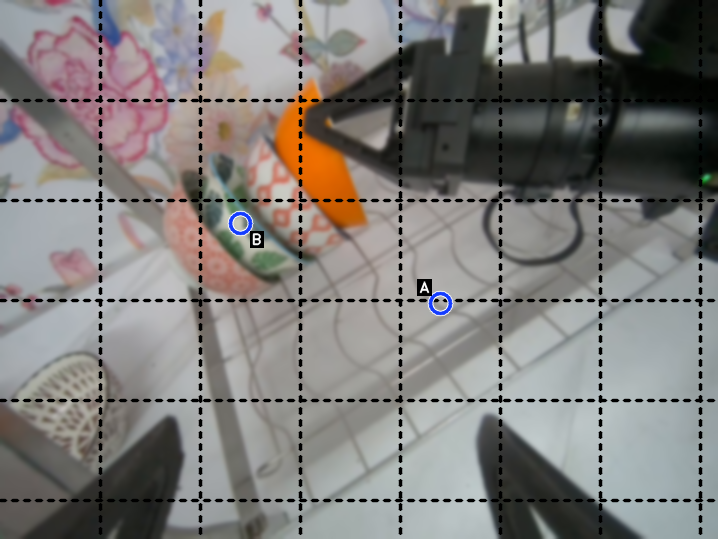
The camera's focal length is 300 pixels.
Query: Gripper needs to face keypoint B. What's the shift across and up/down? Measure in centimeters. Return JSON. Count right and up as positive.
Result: {"right_cm": -6.3, "up_cm": 1.3}
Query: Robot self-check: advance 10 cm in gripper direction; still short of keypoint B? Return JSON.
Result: {"answer": true}
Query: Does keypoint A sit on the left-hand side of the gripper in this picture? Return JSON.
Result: {"answer": false}
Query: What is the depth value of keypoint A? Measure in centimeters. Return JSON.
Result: {"answer_cm": 27.5}
